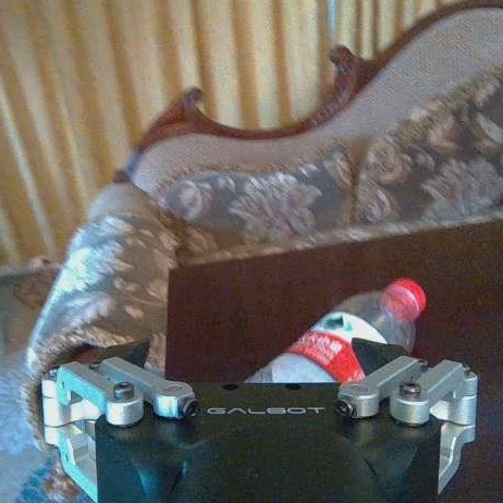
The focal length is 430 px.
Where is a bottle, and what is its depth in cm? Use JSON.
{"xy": [321, 356], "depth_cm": 27.6}
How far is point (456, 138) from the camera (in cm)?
143.7
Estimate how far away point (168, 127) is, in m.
1.575
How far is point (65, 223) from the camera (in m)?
2.232
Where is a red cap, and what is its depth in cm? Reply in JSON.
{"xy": [404, 298], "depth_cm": 34.4}
